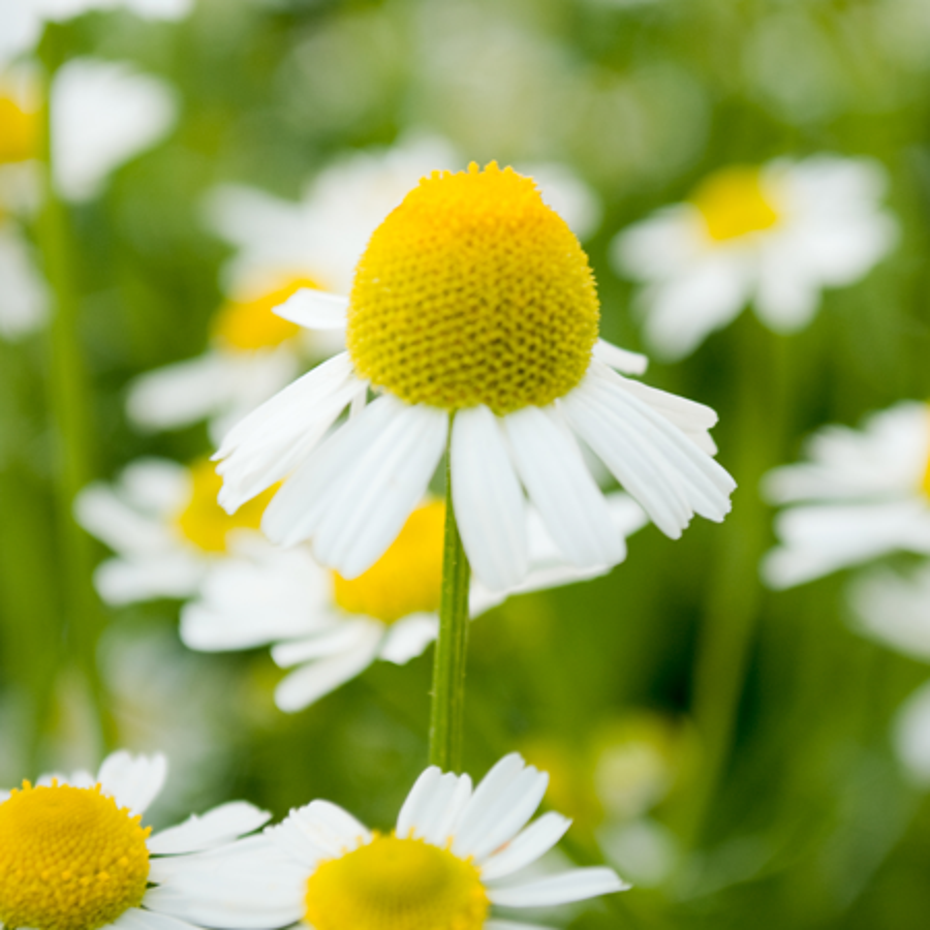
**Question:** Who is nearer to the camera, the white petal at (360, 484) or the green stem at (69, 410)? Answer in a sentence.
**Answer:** Between the green stem at (69, 410) and the white petal at (360, 484), the nearer to the camera turns out to be the white petal.

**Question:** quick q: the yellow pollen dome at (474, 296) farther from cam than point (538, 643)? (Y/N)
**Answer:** N.

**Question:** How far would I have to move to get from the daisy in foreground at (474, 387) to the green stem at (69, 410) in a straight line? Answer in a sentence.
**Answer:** Measured in 3D, the distance from the daisy in foreground at (474, 387) to the green stem at (69, 410) is 43 millimeters.

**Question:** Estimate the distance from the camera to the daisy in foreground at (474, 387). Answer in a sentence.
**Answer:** The camera is separated from the daisy in foreground at (474, 387) by 74 millimeters.

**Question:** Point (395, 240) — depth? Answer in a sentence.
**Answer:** In this image, the depth of point (395, 240) is roughly 76 millimeters.

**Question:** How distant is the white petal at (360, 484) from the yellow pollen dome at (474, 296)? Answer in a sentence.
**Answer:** The yellow pollen dome at (474, 296) and the white petal at (360, 484) are 9 millimeters apart.

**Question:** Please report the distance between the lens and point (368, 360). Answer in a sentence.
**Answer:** The range from the camera to point (368, 360) is 76 millimeters.

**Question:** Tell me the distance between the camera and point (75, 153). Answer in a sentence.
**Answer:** The depth of point (75, 153) is 151 millimeters.

